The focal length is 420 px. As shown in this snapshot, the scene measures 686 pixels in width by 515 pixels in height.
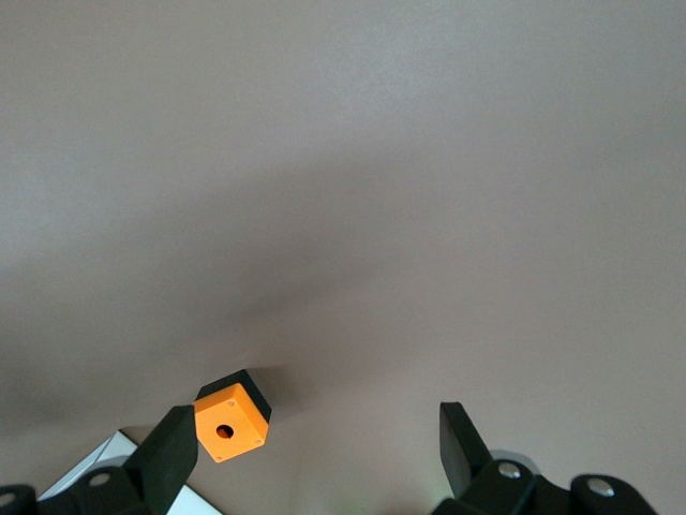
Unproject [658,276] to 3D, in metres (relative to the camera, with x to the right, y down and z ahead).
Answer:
(0.390, 0.021, 0.512)

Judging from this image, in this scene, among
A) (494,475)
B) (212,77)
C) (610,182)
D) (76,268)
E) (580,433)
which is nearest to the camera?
(494,475)

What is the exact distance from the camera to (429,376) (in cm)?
55.7

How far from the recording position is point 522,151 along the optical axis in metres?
0.463

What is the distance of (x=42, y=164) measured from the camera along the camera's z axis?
46.6 centimetres

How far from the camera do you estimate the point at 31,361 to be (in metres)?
0.547

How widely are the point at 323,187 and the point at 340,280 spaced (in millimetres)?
116

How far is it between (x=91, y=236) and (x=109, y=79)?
0.181 meters

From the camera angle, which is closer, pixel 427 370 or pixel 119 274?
pixel 119 274

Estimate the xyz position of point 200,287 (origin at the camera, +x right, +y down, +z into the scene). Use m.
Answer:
(-0.180, 0.035, 0.515)

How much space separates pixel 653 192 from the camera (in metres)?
0.478

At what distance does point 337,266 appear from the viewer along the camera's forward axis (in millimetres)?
507

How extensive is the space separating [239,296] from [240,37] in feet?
0.961

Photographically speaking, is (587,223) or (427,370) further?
(427,370)

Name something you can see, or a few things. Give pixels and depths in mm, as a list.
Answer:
- orange cube (229, 426): 506 mm

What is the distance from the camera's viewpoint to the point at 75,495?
10.5cm

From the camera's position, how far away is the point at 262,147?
46.2 cm
